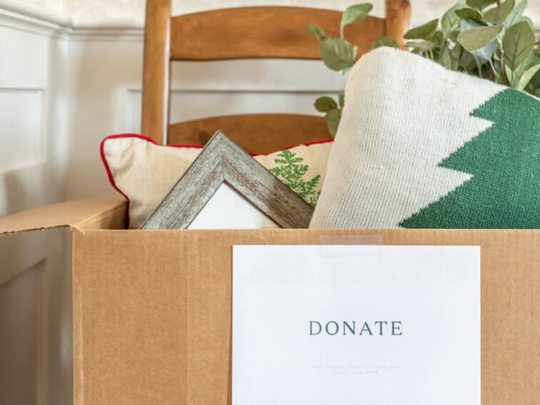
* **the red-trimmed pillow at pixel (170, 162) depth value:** 140cm.
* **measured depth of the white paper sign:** 110cm.
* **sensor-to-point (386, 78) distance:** 124cm.
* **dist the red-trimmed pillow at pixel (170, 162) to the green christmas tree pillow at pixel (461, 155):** 42cm.
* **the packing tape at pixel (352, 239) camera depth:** 110cm.
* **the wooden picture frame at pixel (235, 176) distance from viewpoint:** 130cm.
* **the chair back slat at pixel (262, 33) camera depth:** 177cm.
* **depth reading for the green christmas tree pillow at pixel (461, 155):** 121cm.
